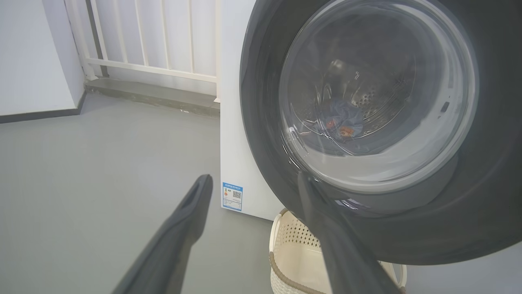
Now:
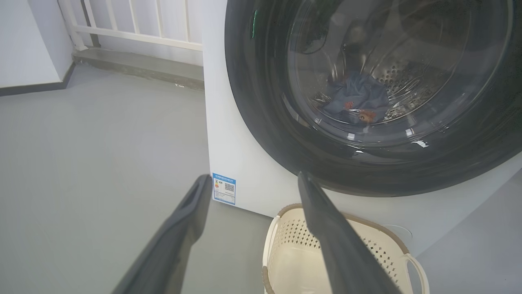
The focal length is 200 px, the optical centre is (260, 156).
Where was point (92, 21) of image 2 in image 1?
[104, 55]
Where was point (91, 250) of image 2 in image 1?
[118, 251]
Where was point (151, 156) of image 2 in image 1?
[164, 172]
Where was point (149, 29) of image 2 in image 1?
[157, 62]
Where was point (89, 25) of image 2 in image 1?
[100, 58]
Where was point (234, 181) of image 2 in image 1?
[241, 188]
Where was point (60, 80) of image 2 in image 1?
[75, 106]
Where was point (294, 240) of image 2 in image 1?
[294, 239]
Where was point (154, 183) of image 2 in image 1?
[168, 195]
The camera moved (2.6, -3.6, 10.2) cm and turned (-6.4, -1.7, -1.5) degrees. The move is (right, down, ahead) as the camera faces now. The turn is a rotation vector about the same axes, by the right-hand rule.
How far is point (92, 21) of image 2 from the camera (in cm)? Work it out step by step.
Same point in image 1: (104, 55)
Lens distortion: too large to triangulate
Estimated depth ~ 120.5 cm
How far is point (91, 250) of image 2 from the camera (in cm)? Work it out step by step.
Same point in image 1: (118, 251)
Lens distortion: too large to triangulate
Estimated depth ~ 43.7 cm
